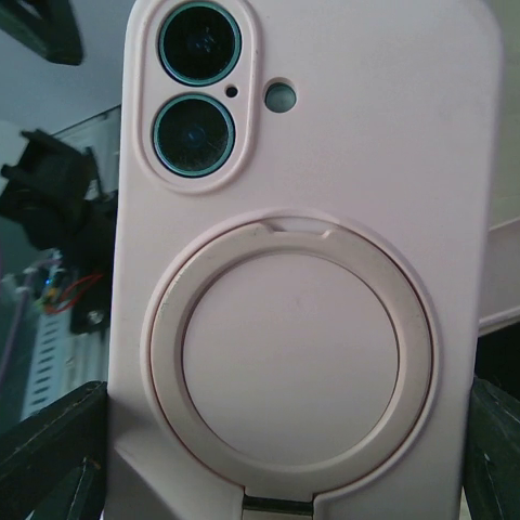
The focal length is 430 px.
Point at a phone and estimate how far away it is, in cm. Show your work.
Position in the image: (308, 141)
Edge pixels: (116, 251), (481, 269)
Size in pixels = sqrt((481 - 116)**2 + (269 - 251)**2) = 365 px
Real size ~ 7.1 cm
Distance = focal length * real size / size in pixels = 430 * 7.1 / 365 = 8.4 cm
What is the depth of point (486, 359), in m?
0.299
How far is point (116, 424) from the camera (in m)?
0.085
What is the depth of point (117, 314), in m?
0.086
